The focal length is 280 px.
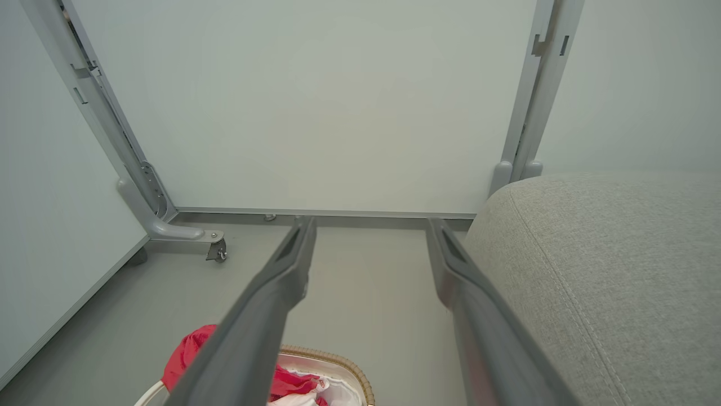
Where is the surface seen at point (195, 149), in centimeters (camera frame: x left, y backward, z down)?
(42.8, -71.1, -19.5)

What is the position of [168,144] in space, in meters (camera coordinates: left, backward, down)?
(0.501, -0.709, -0.207)

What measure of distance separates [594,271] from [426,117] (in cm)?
45.9

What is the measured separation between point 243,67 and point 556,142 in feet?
2.262

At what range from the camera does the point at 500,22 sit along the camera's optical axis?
0.491m

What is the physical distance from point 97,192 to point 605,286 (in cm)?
89.0

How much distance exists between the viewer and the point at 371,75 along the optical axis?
0.570 metres

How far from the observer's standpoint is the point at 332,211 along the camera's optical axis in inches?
30.72

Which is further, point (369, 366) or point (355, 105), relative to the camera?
point (355, 105)

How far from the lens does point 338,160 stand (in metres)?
0.689

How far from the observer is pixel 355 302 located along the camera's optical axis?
616mm

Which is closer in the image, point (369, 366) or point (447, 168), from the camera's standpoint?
point (369, 366)

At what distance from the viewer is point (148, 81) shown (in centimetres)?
61.5

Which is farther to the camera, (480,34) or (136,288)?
(136,288)

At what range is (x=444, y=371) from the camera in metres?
0.462

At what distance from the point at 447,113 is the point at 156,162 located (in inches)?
30.01

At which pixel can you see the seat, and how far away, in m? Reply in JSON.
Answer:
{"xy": [608, 270], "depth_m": 0.238}

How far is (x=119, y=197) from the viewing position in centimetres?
64.7
